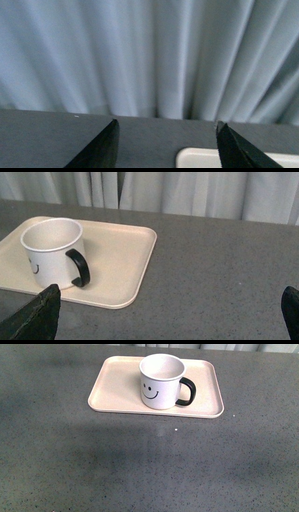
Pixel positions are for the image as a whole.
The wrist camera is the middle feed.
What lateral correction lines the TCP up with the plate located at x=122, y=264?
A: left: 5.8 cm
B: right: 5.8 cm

A

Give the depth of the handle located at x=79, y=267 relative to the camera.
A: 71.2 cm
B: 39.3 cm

B

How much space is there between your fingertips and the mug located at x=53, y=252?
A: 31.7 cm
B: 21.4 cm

A

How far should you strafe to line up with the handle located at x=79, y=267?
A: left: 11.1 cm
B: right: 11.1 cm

A

